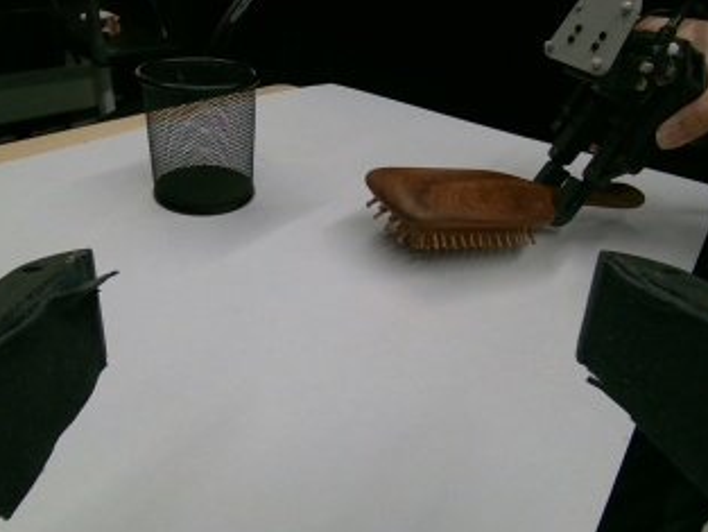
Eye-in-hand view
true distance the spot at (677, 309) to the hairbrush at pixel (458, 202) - 0.28 meters
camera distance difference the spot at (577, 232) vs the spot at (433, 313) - 0.12 meters
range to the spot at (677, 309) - 0.08 meters
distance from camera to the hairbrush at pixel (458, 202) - 0.35 meters
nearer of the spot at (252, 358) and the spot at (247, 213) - the spot at (252, 358)
